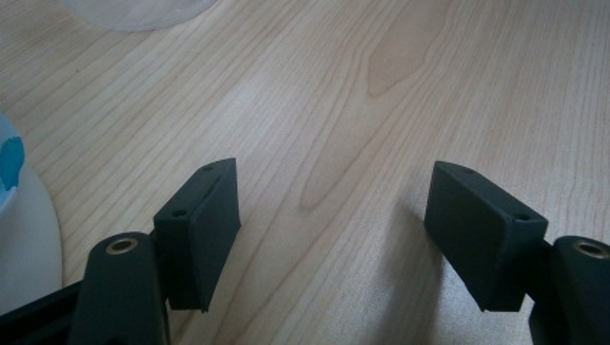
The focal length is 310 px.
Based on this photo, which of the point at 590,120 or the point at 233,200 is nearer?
the point at 233,200

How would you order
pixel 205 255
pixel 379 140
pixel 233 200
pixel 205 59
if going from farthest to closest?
pixel 205 59 → pixel 379 140 → pixel 233 200 → pixel 205 255

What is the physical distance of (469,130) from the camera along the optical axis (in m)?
0.128

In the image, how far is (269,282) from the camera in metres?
0.099

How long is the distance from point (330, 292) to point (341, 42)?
0.116 meters

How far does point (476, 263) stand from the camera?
7.2 centimetres

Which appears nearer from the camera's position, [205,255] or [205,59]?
[205,255]

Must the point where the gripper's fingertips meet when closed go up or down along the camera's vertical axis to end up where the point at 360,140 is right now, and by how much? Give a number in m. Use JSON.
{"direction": "up", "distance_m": 0.019}

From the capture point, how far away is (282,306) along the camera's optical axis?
0.313 ft

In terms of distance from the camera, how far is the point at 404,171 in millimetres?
118

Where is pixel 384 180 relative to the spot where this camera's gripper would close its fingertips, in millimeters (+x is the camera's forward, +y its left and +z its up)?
(4, -20, 4)

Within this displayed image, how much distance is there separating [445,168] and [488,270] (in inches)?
1.15

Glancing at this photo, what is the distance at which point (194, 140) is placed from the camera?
0.124 metres

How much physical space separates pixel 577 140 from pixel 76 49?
0.226 meters

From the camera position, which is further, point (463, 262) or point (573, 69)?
point (573, 69)

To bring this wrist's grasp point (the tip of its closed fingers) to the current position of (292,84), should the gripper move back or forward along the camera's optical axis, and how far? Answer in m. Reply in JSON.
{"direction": "forward", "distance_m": 0.026}

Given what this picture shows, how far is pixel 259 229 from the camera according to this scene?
107 millimetres

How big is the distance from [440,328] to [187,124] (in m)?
0.116

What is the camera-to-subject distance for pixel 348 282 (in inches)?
3.91

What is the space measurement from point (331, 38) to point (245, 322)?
131mm

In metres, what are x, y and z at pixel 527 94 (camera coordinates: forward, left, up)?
(0.138, -0.100, 0.035)

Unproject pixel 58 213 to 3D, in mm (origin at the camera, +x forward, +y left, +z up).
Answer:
(108, 86, -15)

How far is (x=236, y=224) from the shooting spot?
0.335 feet

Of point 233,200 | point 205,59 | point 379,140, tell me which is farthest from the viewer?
point 205,59

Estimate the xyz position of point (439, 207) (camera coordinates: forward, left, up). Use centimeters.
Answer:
(8.8, -3.9, -1.0)

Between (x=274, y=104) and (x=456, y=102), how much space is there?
79 millimetres

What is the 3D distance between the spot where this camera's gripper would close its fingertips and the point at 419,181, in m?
0.033
